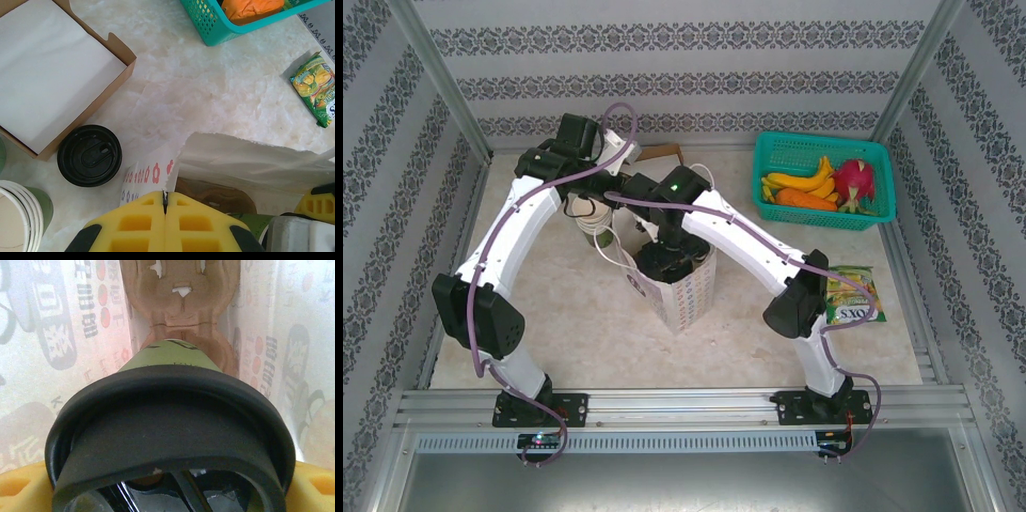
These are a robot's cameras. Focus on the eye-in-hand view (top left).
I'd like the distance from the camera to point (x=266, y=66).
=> 0.477 meters.
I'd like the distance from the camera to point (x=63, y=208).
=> 0.301 meters.
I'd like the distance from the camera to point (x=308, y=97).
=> 0.469 meters.
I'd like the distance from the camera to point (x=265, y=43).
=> 0.492 meters.
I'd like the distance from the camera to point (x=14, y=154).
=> 0.299 meters.
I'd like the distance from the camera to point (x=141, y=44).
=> 0.399 meters.
